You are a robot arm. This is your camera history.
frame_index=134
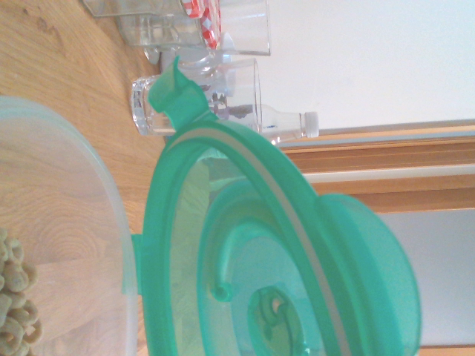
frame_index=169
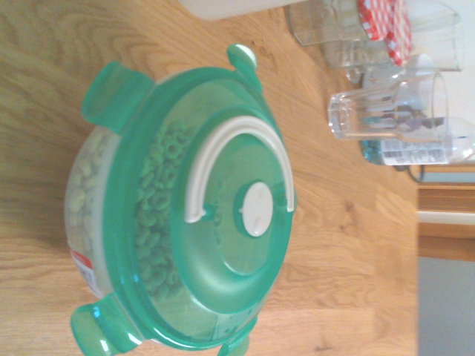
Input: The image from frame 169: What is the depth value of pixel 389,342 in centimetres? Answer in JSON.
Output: {"value_cm": 81.0}
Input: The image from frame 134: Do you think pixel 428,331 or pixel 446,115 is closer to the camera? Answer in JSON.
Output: {"value": "pixel 446,115"}
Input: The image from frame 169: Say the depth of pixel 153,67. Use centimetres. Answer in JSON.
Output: {"value_cm": 34.9}
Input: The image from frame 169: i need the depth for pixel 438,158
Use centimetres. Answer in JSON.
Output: {"value_cm": 64.5}
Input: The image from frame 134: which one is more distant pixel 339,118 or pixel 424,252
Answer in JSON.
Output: {"value": "pixel 424,252"}
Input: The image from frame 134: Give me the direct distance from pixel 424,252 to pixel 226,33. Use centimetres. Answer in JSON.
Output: {"value_cm": 181.1}
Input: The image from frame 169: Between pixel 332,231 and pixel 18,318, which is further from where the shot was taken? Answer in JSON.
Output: {"value": "pixel 332,231"}
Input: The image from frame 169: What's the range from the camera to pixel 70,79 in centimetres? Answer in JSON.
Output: {"value_cm": 29.1}
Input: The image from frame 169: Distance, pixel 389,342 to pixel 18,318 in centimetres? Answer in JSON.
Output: {"value_cm": 70.9}
